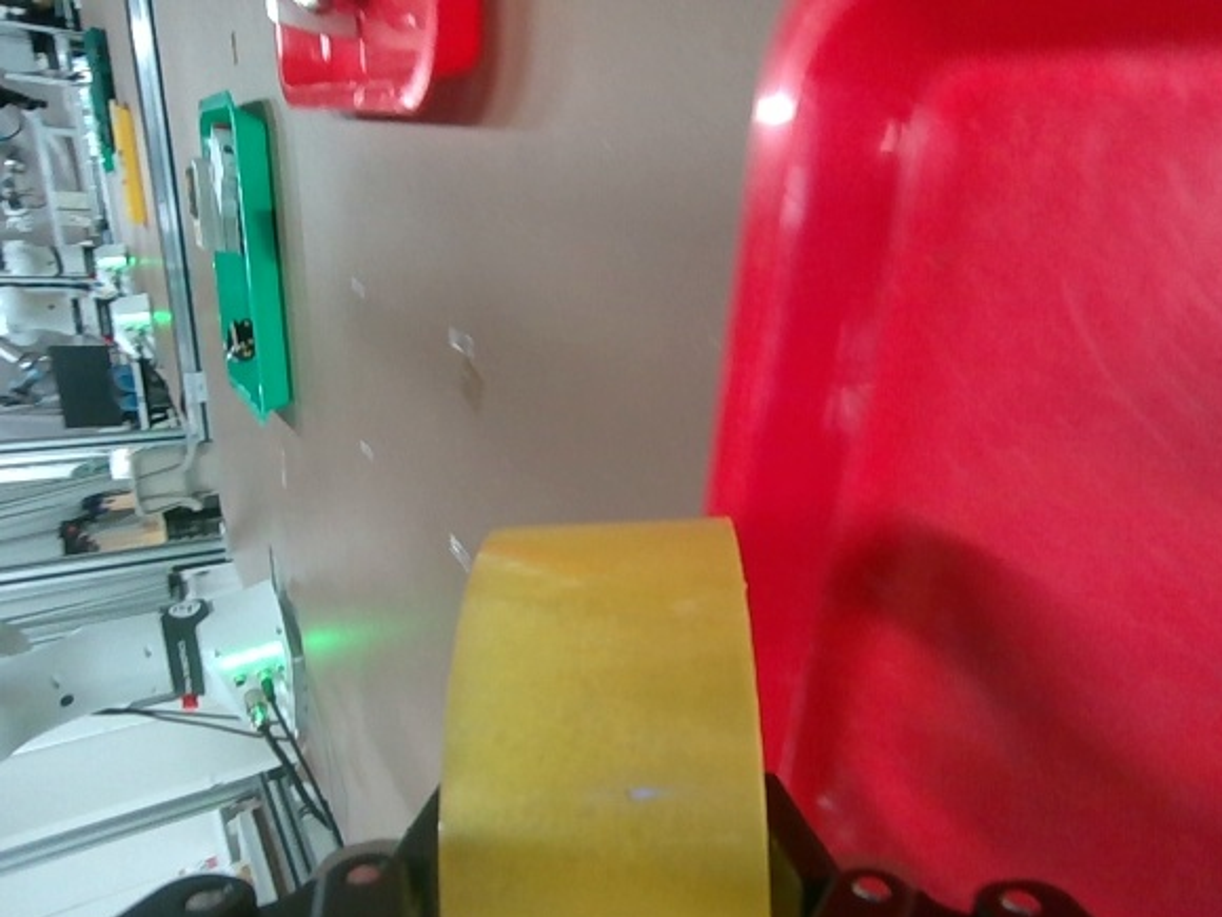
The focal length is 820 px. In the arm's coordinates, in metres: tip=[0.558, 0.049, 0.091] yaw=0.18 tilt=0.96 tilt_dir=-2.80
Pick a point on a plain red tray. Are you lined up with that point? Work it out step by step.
Plain red tray: at (1033, 473)
Spot straight below the gripper: (919, 682)
Offset right in the picture ≈ 0.026 m
Offset up in the picture ≈ 0.060 m
Picture right, in the arm's axes = (cos(yaw), sin(yaw)) = (cos(0.18), sin(0.18)) = (0.984, 0.179)
Picture up, in the arm's axes = (-sin(yaw), cos(yaw)) = (-0.179, 0.984)
Move = offset right × picture right + offset up × picture up = 0.026 × (0.984, 0.179) + 0.060 × (-0.179, 0.984) = (0.015, 0.064) m
New position = tip + move = (0.558, 0.049) + (0.015, 0.064) = (0.573, 0.113) m
Length of the move = √(0.015² + 0.064²) = 0.066 m
Lined up (within 0.02 m)? 0.066 ≥ 0.02, so no
